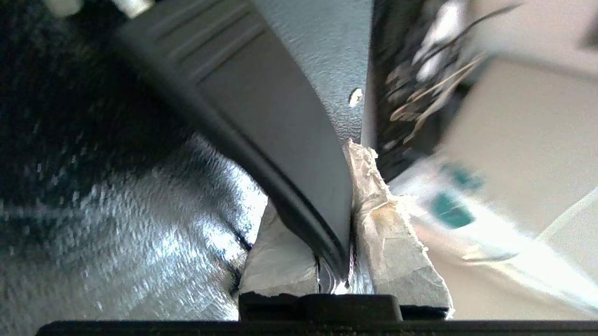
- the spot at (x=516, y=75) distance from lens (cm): 74.5
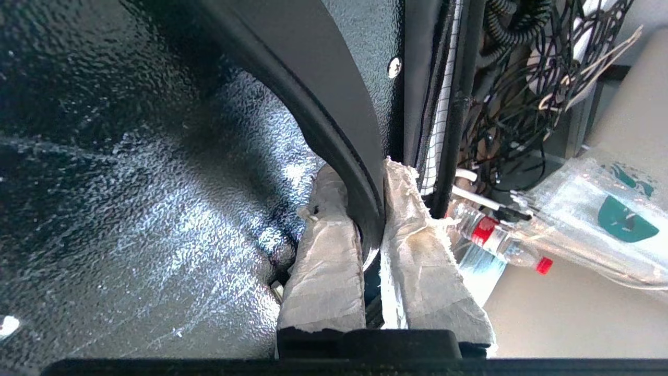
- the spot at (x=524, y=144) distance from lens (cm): 70.8
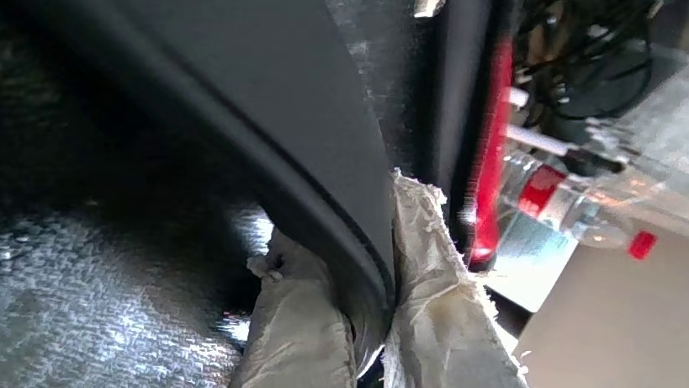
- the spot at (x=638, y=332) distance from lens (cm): 64.2
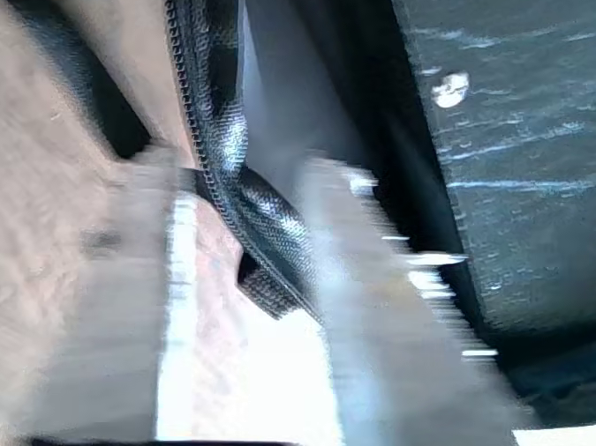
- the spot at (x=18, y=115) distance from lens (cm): 27.4
